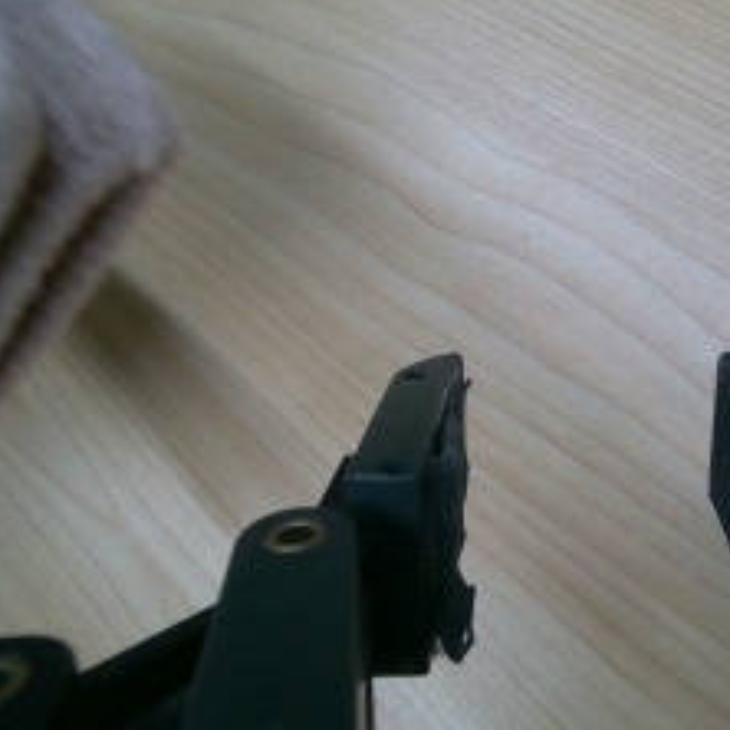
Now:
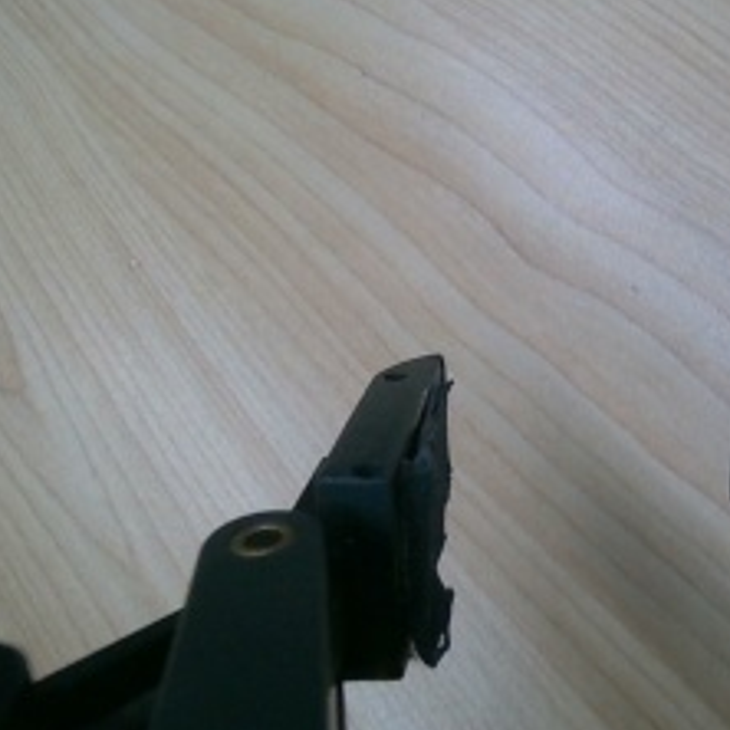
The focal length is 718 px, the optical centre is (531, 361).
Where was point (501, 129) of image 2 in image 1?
[401, 120]
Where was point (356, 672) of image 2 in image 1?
on the gripper
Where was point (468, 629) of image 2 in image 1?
hidden
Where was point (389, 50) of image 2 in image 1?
[301, 68]
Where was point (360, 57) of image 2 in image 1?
[276, 76]
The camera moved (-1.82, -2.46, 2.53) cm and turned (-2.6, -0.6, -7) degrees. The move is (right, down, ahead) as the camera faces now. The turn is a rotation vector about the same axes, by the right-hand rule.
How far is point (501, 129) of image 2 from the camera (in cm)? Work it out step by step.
In image 1: (401, 120)
Lens distortion: small
Without the rotation = (401, 120) rotated by (2.6, 0.6, 7) degrees = (439, 70)
Disparity in x = 439 − 501 = -62 px
Pixels from centre = 439 − 531 = -92 px
Depth = (focal length × move right − pixels from centre × move ahead) ÷ disparity = (718 × (-1.82) − (-92) × 2.53) ÷ (-62) = (-1306.76 − (-232.76)) ÷ (-62) = -1074 ÷ (-62) = 17.3 cm
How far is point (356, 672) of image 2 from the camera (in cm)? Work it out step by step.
In image 1: it moves with the camera, so can't triangulate
Depth by eye ≈ 7.4 cm
